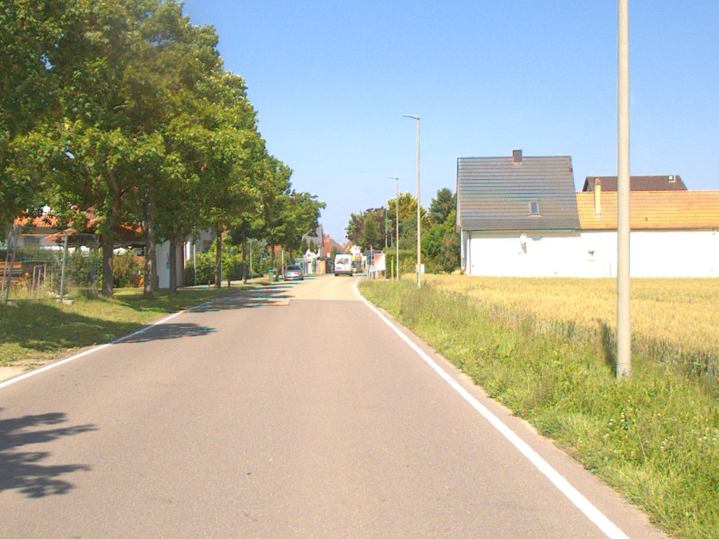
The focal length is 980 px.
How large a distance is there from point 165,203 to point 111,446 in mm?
36984

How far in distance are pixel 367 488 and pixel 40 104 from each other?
39.1 ft

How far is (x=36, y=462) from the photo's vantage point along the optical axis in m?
7.49

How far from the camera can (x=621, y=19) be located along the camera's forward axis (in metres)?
11.4

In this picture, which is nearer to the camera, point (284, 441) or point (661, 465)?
point (661, 465)

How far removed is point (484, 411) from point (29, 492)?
16.4ft

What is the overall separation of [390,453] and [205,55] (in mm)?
31721

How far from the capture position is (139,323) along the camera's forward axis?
990 inches

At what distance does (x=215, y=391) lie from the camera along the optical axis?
11.6 metres

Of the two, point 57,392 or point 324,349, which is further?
point 324,349

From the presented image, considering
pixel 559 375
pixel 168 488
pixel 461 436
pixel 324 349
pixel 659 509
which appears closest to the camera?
pixel 659 509

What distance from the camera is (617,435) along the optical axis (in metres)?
8.23

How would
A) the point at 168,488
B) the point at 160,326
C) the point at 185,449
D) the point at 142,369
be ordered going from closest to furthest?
the point at 168,488 < the point at 185,449 < the point at 142,369 < the point at 160,326

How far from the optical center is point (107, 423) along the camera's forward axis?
9.32m

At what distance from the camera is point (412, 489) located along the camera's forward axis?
6.73 metres

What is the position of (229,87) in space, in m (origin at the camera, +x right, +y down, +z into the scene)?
(-6.08, -8.09, 45.51)

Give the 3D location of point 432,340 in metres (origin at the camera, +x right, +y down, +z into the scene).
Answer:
(1.37, 1.29, 18.55)

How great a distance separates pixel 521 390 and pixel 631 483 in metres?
4.02

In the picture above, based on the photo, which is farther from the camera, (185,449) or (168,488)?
(185,449)

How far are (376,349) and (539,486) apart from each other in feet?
34.6

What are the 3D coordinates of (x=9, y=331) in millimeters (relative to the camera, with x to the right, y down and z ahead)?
(-7000, 1185, 19416)

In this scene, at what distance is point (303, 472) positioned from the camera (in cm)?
724

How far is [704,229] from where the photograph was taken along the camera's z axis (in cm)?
7838
